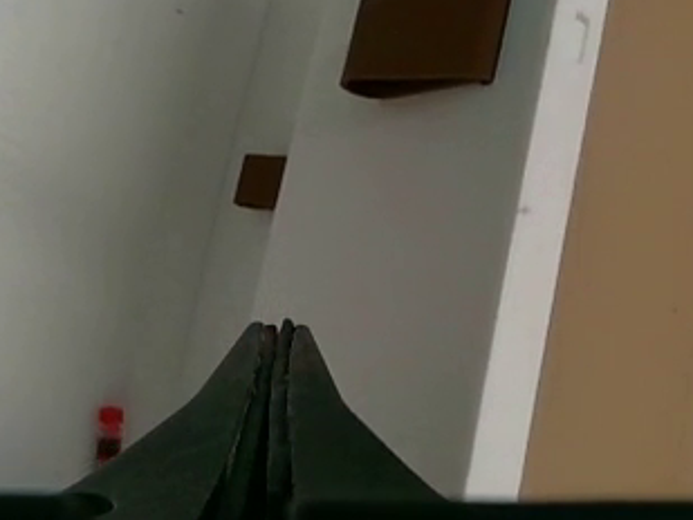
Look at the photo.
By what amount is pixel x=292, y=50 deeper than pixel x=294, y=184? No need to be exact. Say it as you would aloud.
fifteen centimetres
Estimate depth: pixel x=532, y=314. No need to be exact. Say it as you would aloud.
sixteen centimetres
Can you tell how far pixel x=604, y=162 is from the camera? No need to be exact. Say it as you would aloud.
twenty-six centimetres
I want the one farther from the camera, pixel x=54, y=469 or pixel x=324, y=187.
pixel x=54, y=469
